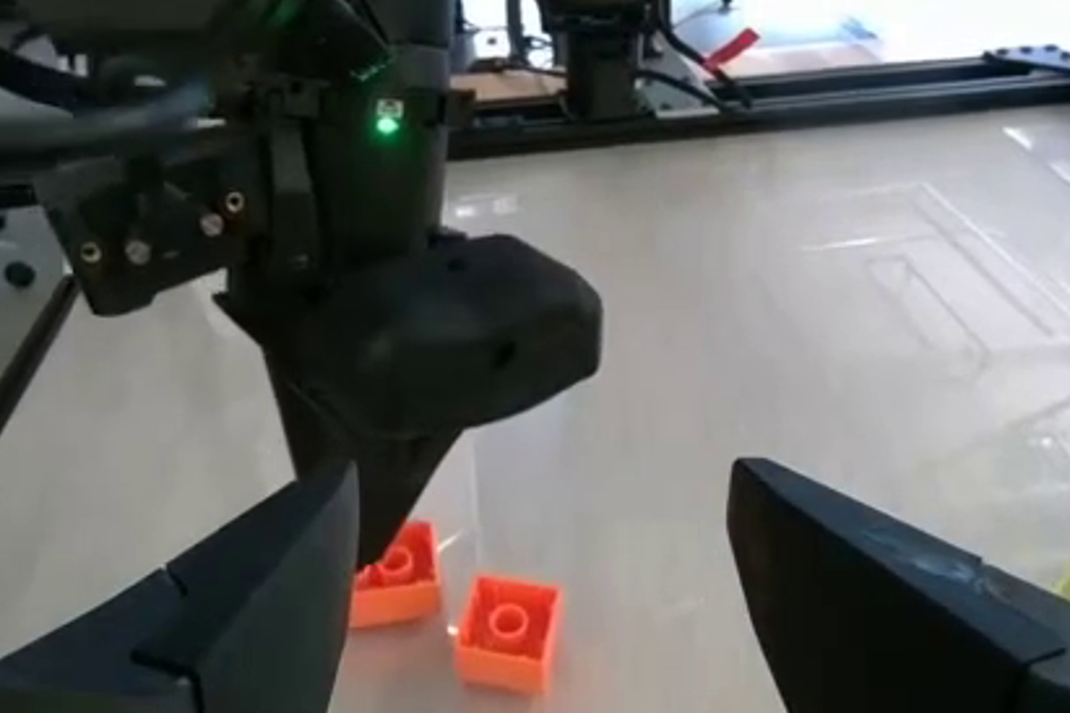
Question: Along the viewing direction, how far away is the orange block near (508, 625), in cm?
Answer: 29.7

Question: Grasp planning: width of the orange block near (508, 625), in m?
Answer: 0.033

